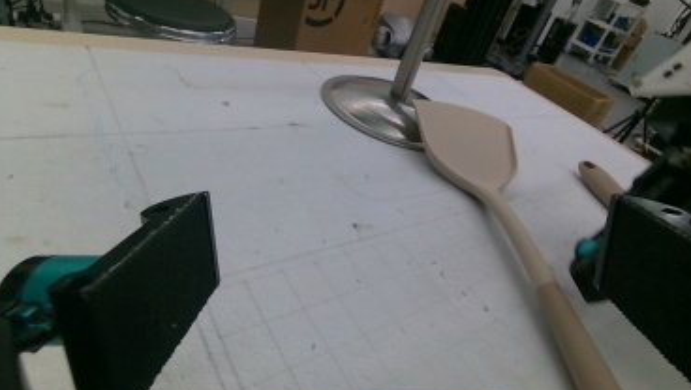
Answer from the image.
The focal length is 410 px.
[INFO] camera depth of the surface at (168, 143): 26.5 cm
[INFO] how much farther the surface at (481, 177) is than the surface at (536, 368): 12.3 cm
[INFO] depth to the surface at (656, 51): 331.7 cm
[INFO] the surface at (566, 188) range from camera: 38.7 cm
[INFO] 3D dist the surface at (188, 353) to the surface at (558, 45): 390.4 cm
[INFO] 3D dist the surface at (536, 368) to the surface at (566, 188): 23.9 cm
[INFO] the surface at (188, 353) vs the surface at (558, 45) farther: the surface at (558, 45)
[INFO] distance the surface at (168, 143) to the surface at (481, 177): 23.3 cm
